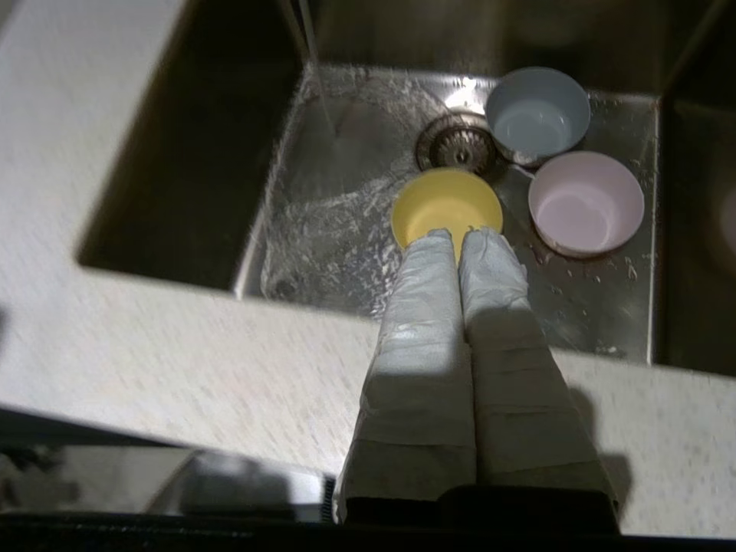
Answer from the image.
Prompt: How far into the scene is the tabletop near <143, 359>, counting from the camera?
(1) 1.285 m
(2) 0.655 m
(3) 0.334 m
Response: 3

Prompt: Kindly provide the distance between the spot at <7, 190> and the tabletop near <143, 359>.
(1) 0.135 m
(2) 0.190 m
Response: 2

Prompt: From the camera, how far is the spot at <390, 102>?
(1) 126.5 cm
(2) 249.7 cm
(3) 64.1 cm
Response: 3

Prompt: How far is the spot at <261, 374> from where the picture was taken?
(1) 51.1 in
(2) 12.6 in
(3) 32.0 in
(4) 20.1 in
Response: 2

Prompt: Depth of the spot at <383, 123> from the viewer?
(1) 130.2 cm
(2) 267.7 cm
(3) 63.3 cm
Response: 3

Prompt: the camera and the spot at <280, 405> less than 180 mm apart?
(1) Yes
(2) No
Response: 2

